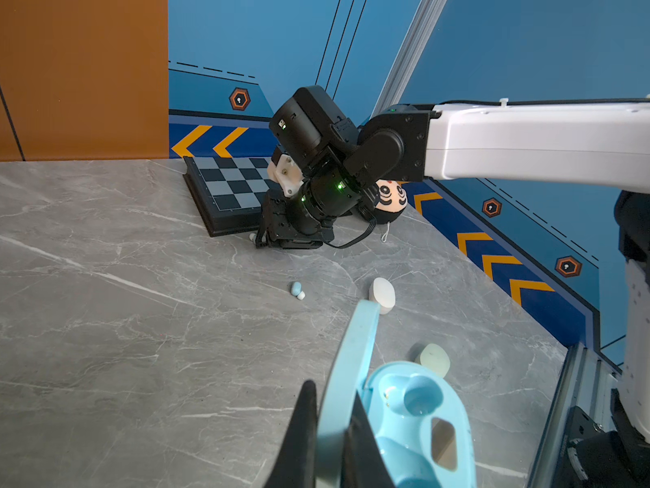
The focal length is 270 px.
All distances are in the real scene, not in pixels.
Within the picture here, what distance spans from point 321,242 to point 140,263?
24.0 centimetres

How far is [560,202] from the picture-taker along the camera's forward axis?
586 mm

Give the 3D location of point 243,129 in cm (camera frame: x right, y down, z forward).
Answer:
(-18.5, -24.3, 61.9)

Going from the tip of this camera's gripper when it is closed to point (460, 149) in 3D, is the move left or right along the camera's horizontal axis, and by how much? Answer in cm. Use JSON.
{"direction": "right", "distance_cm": 11.8}

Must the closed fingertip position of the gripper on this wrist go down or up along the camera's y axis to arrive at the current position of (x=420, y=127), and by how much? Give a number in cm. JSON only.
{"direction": "up", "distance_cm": 14.4}

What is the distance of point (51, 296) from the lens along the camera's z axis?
0.983 ft

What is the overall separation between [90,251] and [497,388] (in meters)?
0.613

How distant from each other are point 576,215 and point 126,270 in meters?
0.821

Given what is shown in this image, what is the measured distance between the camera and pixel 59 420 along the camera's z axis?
0.239m

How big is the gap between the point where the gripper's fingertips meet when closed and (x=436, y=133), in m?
0.216

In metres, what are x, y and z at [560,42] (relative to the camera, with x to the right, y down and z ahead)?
(0.475, -0.379, 0.534)

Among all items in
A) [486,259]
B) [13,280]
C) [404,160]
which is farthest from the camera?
[486,259]

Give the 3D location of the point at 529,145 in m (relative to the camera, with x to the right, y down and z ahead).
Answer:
(0.164, -0.074, 0.215)

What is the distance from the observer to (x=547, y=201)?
0.600m

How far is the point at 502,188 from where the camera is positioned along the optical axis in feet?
2.160

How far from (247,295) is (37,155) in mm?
398

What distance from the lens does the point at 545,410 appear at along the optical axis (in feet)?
1.444

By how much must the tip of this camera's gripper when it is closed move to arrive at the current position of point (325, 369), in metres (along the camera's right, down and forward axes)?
(0.000, 0.102, 0.259)

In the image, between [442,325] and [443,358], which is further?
[442,325]

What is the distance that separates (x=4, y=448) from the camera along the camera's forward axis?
0.218 m

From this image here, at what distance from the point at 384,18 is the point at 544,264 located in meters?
0.664

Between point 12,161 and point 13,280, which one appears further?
point 12,161

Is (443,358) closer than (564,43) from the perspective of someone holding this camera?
Yes

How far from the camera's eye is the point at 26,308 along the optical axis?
0.933 ft

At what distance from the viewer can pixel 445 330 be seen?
18.90 inches

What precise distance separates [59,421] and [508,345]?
0.639 meters

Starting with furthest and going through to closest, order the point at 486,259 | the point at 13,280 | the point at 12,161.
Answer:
the point at 486,259 > the point at 12,161 > the point at 13,280
